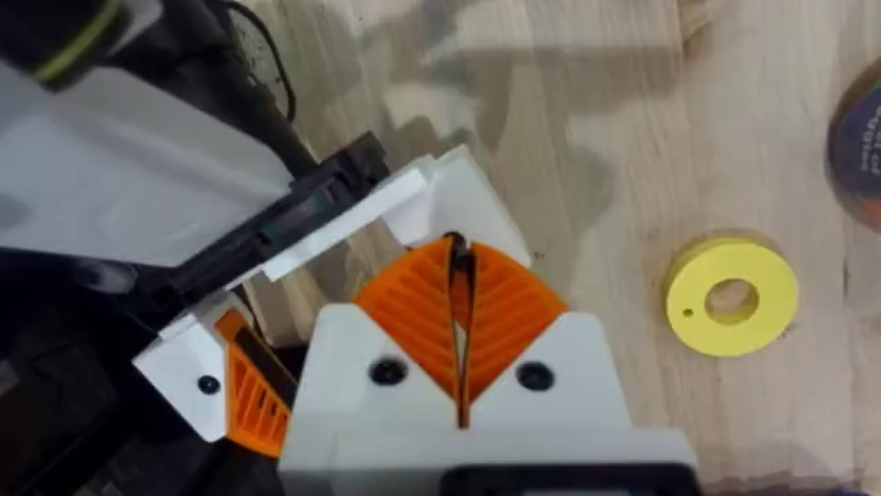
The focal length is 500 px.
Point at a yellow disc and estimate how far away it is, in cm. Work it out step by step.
Location: (726, 332)
Endpoints: (665, 296), (797, 296)
Size in the image = 797 - 665 = 132 px
Actual size ~ 8.9 cm
Distance from the camera = focal length * actual size / size in the image = 500 * 8.9 / 132 = 33.7 cm
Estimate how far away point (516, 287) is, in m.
0.170
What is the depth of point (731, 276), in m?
0.352
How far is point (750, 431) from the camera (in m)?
0.407
